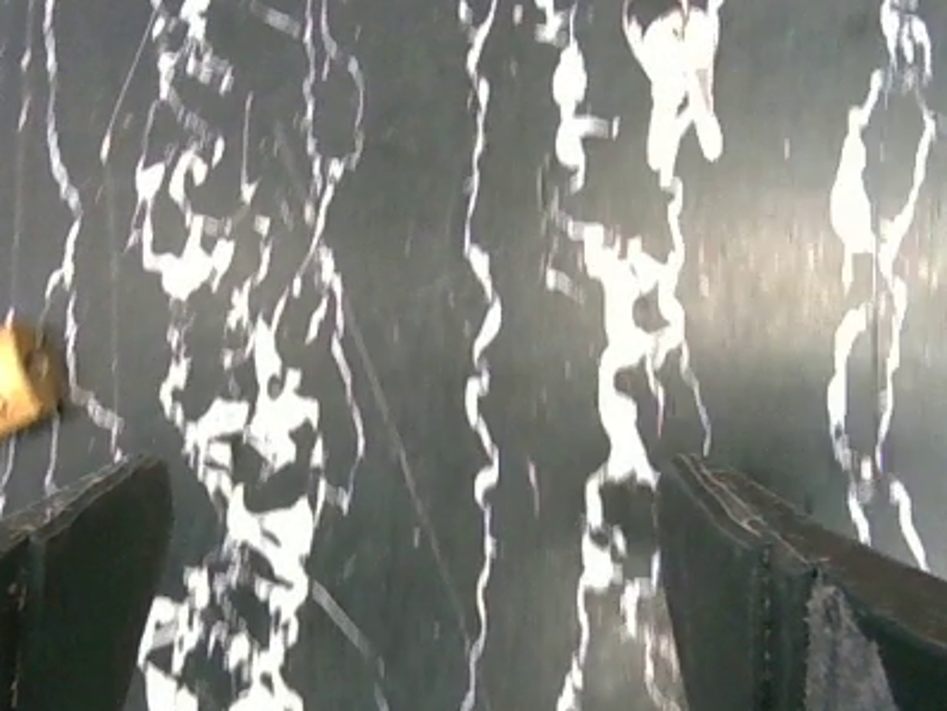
- State the position of the padlock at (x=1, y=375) relative to the fingertips of the gripper as x, y, z values in centimetres, with the camera axes being x right, y down, z forward.
= -13.0, -1.4, 13.0
